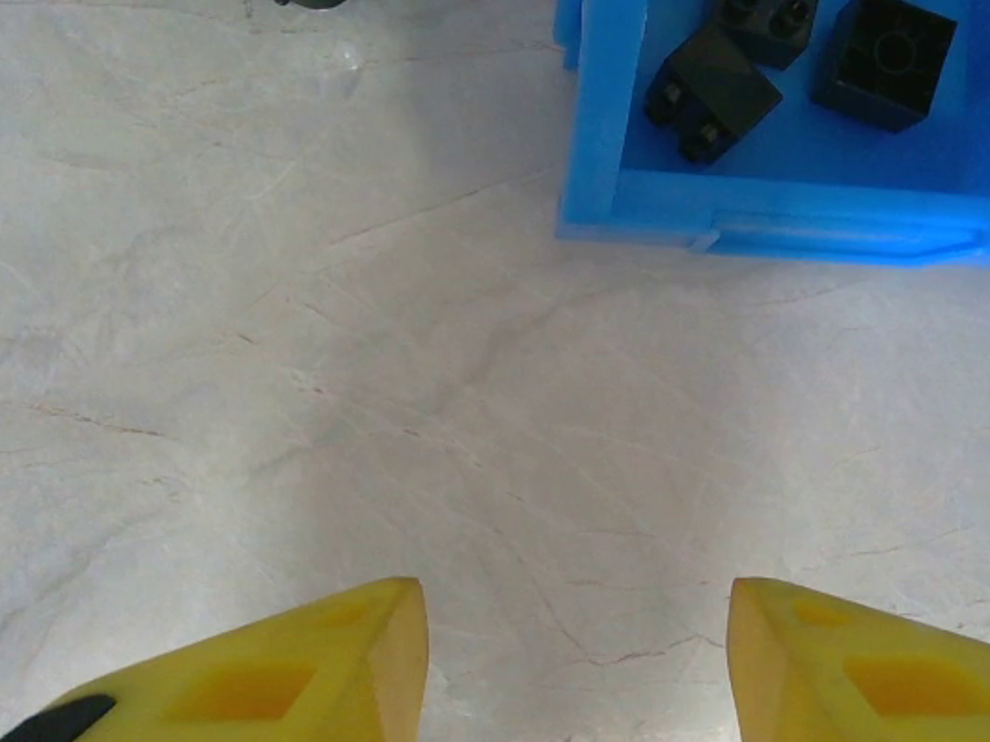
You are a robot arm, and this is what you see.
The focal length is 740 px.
Input: With pixel columns counted from the left edge, is the centre column minus the black lego cube at pixel (x=890, y=45)'s column negative or positive?
Output: Negative.
Input: Which side edge of the frame is the black lego cube at pixel (x=890, y=45) farthest from: right or left?
Output: Left.
